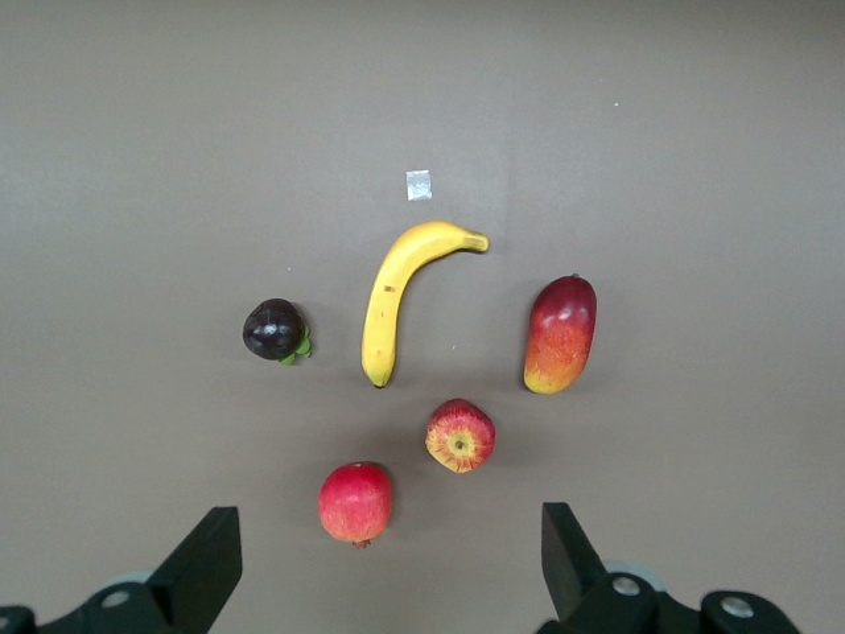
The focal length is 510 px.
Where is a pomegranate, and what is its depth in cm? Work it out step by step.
Position in the image: (357, 495)
Endpoints: (355, 462), (355, 544)
Apparent size = 544 − 462 = 82 px
Actual size ≈ 8.0 cm
Distance from the camera = focal length × actual size ÷ apparent size = 510 × 8.0 ÷ 82 = 49.8 cm
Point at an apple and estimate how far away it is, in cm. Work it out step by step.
Position in the image: (462, 432)
Endpoints: (430, 416), (489, 455)
Apparent size = √((489 − 430)² + (455 − 416)²) = 71 px
Actual size ≈ 6.8 cm
Distance from the camera = focal length × actual size ÷ apparent size = 510 × 6.8 ÷ 71 = 48.8 cm
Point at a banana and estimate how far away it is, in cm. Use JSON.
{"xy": [429, 241], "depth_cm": 49.9}
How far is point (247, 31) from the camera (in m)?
0.517
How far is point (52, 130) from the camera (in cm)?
53.7
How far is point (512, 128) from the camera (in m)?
0.518
